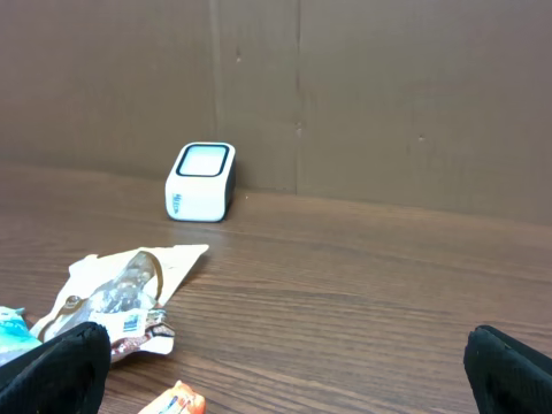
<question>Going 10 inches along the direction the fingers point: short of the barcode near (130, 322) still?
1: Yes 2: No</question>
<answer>2: No</answer>
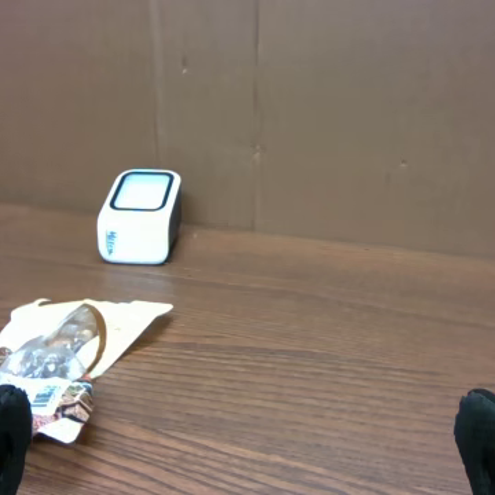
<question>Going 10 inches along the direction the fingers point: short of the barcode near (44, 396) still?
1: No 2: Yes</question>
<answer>1: No</answer>
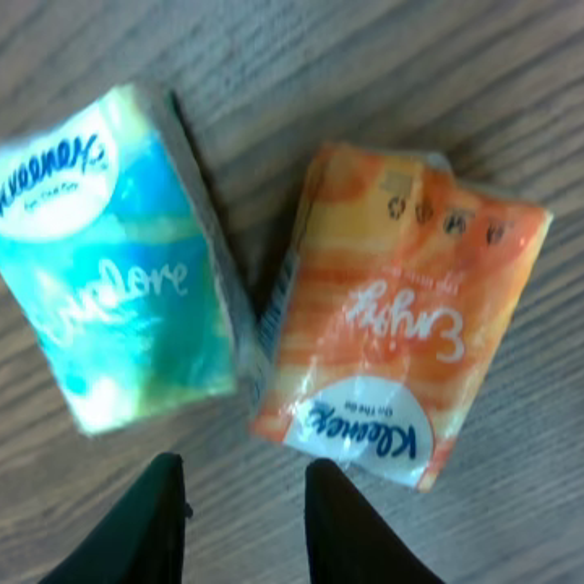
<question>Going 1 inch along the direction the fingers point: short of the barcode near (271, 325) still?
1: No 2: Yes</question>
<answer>2: Yes</answer>
